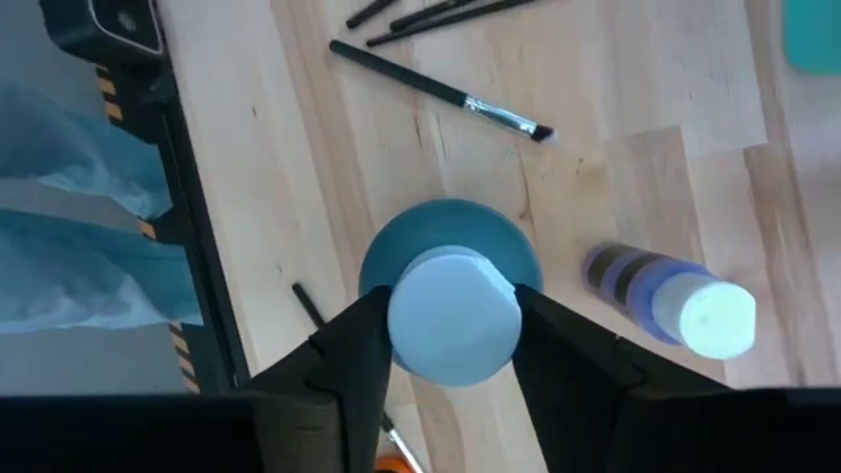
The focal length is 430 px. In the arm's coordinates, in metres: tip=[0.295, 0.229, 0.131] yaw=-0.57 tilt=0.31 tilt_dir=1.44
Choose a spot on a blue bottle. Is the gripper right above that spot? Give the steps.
Blue bottle: at (451, 309)
Going straight down, the gripper lands at: (459, 304)
Offset right in the picture ≈ 0.000 m
Offset up in the picture ≈ 0.004 m
Picture right, in the arm's axes = (cos(yaw), sin(yaw)) = (cos(-0.57), sin(-0.57)) = (0.842, -0.540)
Picture up, in the arm's axes = (-sin(yaw), cos(yaw)) = (0.540, 0.842)
Move = offset right * picture right + offset up * picture up = 0.000 * (0.842, -0.540) + 0.004 * (0.540, 0.842) = (0.002, 0.003) m
Target = tip + move = (0.295, 0.229) + (0.002, 0.003) = (0.297, 0.232) m
Length of the move = sqrt(0.002^2 + 0.003^2) = 0.004 m
Lined up (within 0.02 m)? 0.004 < 0.02, so yes
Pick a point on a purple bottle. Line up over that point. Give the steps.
Purple bottle: at (670, 301)
Going straight down, the gripper lands at: (459, 304)
Offset right in the picture ≈ 0.074 m
Offset up in the picture ≈ -0.010 m
Picture right, in the arm's axes = (cos(yaw), sin(yaw)) = (cos(-0.57), sin(-0.57)) = (0.842, -0.540)
Picture up, in the arm's axes = (-sin(yaw), cos(yaw)) = (0.540, 0.842)
Move = offset right * picture right + offset up * picture up = 0.074 * (0.842, -0.540) + (-0.010) * (0.540, 0.842) = (0.057, -0.048) m
Target = tip + move = (0.295, 0.229) + (0.057, -0.048) = (0.352, 0.181) m
Length of the move = sqrt(0.057^2 + (-0.048)^2) = 0.075 m
Lined up to begin with (within 0.02 m)? 0.075 >= 0.02, so no
